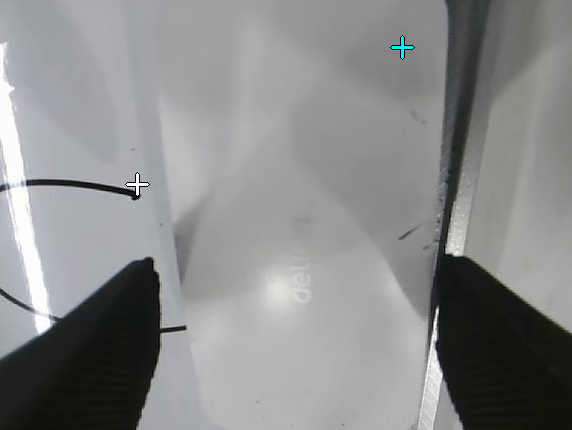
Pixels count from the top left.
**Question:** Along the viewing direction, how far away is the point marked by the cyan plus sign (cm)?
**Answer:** 10.0 cm

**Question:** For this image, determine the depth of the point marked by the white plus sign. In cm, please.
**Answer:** 15.2 cm

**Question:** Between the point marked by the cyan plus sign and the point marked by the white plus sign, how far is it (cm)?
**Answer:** 8.7 cm

